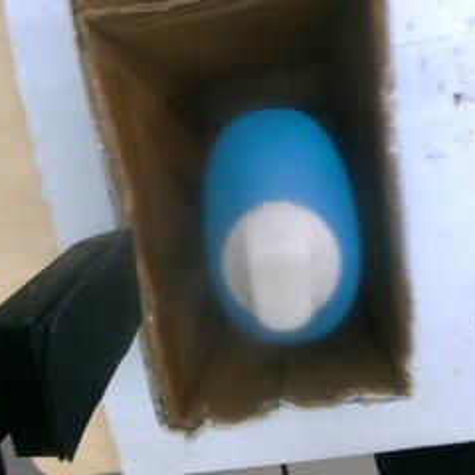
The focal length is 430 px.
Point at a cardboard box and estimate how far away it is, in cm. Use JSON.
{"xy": [190, 62], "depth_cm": 21.5}
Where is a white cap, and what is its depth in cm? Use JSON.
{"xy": [282, 256], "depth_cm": 14.3}
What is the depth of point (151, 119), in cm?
19.1
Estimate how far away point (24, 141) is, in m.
0.326
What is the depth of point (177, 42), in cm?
17.7
